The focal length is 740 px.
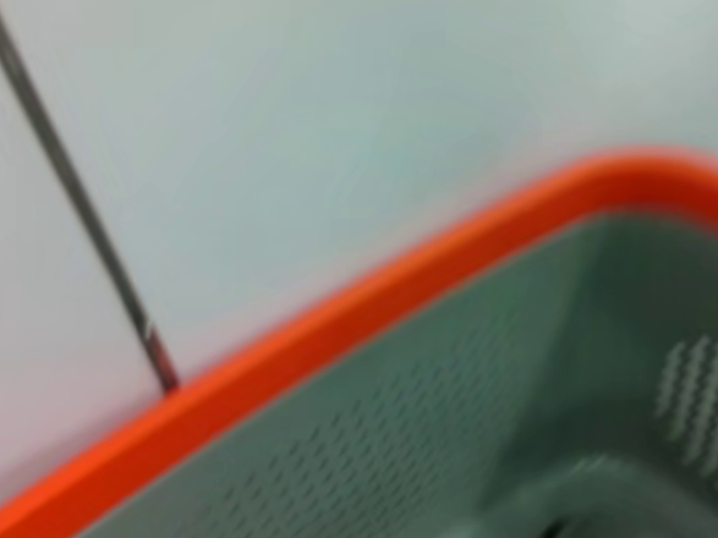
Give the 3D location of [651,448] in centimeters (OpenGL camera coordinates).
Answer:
(15.4, -9.5, -39.6)

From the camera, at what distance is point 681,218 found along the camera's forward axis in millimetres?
314

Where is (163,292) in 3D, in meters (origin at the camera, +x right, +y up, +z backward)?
(-0.066, -0.008, -0.254)

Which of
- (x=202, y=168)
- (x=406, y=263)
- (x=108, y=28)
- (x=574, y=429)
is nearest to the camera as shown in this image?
(x=108, y=28)

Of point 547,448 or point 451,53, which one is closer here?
point 451,53

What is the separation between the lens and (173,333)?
26.5cm

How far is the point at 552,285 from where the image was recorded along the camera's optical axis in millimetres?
349

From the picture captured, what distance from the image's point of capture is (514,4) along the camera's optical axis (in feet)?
0.898

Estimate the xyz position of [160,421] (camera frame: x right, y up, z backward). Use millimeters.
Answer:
(-70, -54, -264)

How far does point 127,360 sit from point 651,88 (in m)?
0.256

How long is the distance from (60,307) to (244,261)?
0.203 ft

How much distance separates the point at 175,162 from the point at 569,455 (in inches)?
11.72

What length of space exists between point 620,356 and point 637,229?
0.250ft

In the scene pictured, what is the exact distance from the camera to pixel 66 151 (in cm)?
21.3

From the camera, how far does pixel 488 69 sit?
0.283m

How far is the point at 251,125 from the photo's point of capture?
9.44 inches

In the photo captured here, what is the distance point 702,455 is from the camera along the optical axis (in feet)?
1.213

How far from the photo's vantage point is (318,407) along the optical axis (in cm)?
30.7

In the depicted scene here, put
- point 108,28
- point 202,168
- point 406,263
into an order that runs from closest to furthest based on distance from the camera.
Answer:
1. point 108,28
2. point 202,168
3. point 406,263

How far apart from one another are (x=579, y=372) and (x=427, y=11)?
0.211m

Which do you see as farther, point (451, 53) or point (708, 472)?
point (708, 472)

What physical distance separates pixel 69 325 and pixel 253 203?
0.072 m

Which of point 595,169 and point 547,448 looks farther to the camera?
point 547,448
